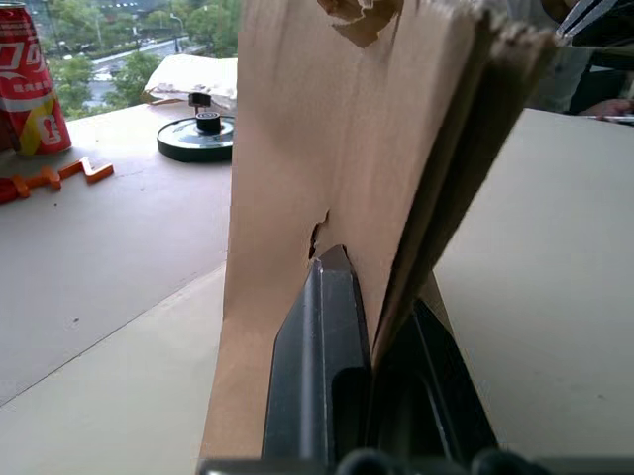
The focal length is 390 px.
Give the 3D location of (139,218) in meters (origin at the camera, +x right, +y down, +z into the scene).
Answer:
(-0.146, -0.020, 0.323)

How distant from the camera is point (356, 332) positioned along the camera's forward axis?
64mm

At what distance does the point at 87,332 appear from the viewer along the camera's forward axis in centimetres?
21.4

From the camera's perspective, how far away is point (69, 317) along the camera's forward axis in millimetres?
224

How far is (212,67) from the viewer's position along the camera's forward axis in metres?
0.590

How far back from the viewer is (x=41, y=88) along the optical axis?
1.252 feet

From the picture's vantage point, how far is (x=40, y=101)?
1.260ft

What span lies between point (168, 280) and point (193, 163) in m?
0.207

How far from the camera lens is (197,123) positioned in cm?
44.4

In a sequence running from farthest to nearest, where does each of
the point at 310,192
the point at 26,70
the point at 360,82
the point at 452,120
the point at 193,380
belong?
1. the point at 26,70
2. the point at 193,380
3. the point at 310,192
4. the point at 360,82
5. the point at 452,120

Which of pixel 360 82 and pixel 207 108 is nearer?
pixel 360 82

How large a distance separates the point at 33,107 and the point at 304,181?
0.392 meters

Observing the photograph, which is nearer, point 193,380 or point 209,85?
point 193,380

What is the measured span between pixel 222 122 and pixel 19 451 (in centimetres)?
39.0

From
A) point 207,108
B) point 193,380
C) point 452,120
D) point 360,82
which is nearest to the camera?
point 452,120

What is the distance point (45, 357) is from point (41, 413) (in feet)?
0.113

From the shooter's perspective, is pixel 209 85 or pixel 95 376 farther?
pixel 209 85

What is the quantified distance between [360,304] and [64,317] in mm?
220

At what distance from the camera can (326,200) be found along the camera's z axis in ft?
0.366

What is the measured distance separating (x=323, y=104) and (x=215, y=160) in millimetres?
336

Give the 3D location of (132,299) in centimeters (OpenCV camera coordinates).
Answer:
(-11.1, 3.5, 23.6)

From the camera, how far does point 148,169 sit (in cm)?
41.1

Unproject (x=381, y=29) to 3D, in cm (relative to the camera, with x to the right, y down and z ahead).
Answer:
(1.2, -3.7, 6.7)
